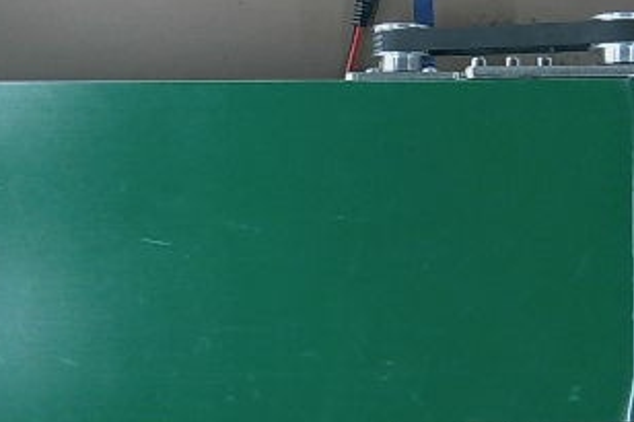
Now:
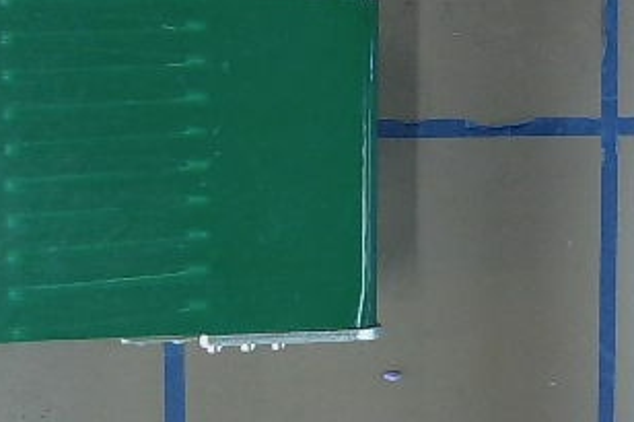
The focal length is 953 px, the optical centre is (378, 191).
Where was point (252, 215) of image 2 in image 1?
[519, 305]
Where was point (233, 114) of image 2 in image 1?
[500, 203]
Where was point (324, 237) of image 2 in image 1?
[593, 328]
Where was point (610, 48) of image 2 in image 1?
out of view
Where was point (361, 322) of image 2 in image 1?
[631, 416]
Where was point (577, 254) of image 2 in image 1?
out of view
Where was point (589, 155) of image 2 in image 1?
out of view
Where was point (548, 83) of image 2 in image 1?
out of view
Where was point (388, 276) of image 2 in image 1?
out of view
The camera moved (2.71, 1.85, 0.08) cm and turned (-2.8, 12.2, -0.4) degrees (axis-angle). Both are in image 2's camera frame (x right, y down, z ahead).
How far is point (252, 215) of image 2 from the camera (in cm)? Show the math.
In image 1: (519, 305)
Lens distortion: small
Corrected for the turn = (519, 305) rotated by (2.8, -12.2, 0.4) degrees = (314, 257)
Parallax in x = 314 - 252 = 62 px
Pixels from centre = 314 - 378 = -64 px
Depth = (focal length * move right - pixels from centre * move ahead) / parallax = (953 * 2.71 - (-64) * 0.08) / 62 = (2582.63 - (-5.12)) / 62 = 2587.75 / 62 = 41.7 cm
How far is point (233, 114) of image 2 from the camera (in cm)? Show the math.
In image 1: (500, 203)
Lens distortion: small
Corrected for the turn = (500, 203) rotated by (2.8, -12.2, 0.4) degrees = (296, 156)
Parallax in x = 296 - 233 = 63 px
Pixels from centre = 296 - 378 = -82 px
Depth = (focal length * move right - pixels from centre * move ahead) / parallax = (953 * 2.71 - (-82) * 0.08) / 63 = (2582.63 - (-6.56)) / 63 = 2589.19 / 63 = 41.1 cm
